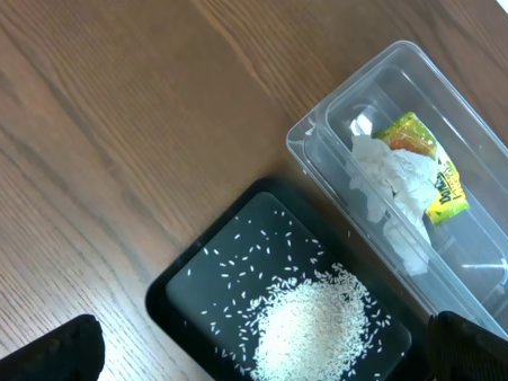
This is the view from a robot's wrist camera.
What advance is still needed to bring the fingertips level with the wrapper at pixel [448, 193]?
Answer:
About 30.0 centimetres.
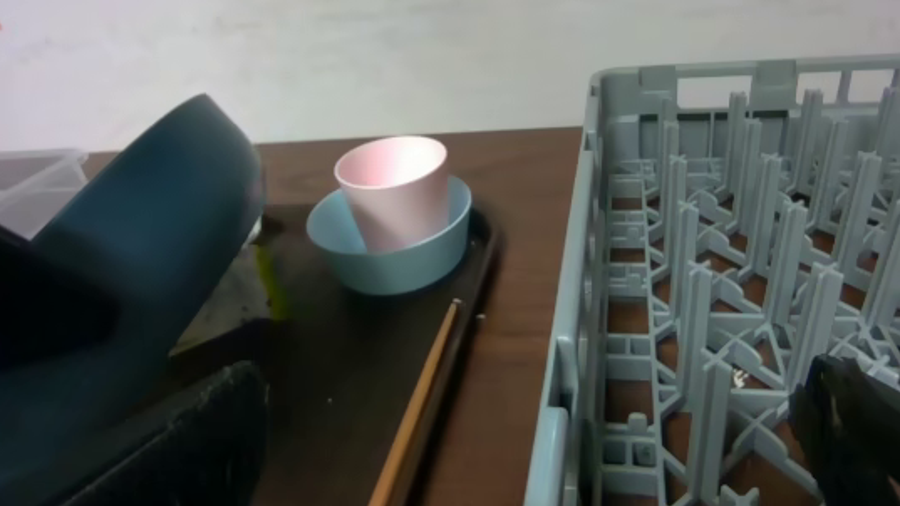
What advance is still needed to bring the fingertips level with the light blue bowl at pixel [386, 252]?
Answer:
About 23.4 centimetres.
